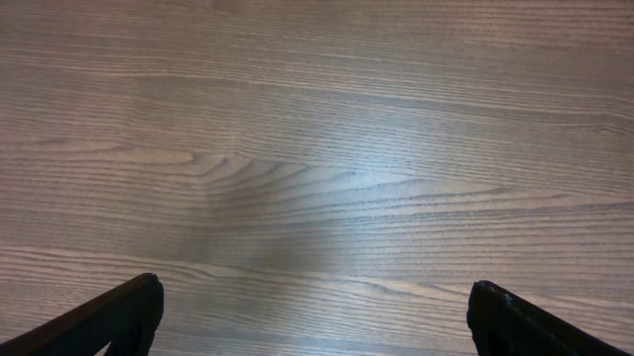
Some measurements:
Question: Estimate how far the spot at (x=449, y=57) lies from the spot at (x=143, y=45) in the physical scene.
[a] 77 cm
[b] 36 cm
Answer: b

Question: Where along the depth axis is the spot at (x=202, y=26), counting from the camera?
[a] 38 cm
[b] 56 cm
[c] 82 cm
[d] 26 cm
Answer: a

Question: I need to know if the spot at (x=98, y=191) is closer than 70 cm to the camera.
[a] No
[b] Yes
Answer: b

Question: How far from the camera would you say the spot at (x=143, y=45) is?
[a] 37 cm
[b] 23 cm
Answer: a

